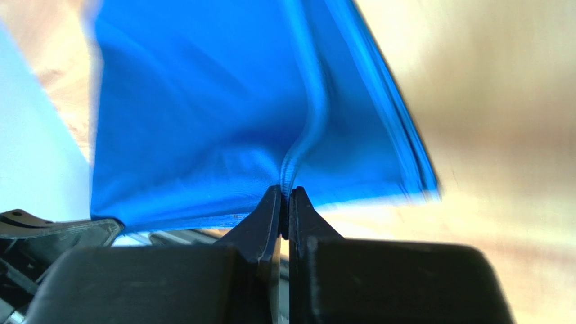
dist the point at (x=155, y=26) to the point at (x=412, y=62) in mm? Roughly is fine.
198 millimetres

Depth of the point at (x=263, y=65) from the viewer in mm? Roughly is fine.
191 millimetres

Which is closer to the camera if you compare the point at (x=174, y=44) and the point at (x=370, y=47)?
the point at (x=370, y=47)

